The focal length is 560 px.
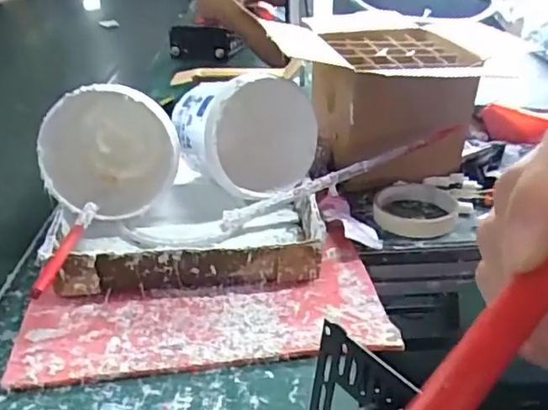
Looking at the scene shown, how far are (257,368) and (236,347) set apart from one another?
0.022m

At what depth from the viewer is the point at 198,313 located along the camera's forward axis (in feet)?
1.437

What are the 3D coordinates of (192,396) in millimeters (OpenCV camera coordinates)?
(-54, 127, 370)

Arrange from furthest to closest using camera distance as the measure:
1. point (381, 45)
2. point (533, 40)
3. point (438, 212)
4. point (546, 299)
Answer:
1. point (533, 40)
2. point (381, 45)
3. point (438, 212)
4. point (546, 299)

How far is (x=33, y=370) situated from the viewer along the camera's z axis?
38.0 centimetres

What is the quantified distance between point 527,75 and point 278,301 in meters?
0.468

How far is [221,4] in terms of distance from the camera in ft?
3.931

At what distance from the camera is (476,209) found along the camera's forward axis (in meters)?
0.587

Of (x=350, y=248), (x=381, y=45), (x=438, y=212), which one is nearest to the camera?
(x=350, y=248)

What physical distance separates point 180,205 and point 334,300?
0.652 feet

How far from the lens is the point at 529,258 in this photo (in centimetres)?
12.4

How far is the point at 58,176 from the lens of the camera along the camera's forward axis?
20.54 inches

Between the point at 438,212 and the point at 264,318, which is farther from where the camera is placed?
the point at 438,212

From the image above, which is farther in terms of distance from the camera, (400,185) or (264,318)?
(400,185)

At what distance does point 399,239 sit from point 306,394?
8.41 inches

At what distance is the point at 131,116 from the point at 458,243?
14.72 inches

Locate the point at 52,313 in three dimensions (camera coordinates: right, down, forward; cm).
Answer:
(-17.3, 8.5, 43.6)

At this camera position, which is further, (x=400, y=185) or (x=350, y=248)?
(x=400, y=185)

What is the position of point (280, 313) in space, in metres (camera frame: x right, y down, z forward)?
(0.005, 0.085, 0.437)

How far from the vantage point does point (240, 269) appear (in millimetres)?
464

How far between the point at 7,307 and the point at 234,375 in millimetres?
205

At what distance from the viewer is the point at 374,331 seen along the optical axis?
1.393 ft

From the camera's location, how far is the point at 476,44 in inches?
26.71
